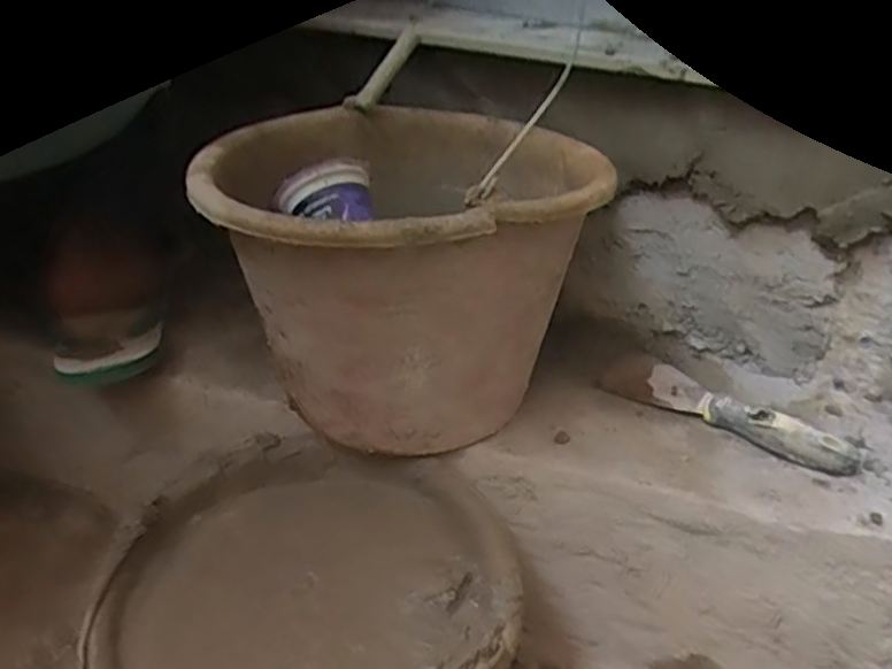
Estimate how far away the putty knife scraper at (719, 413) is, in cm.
56.8
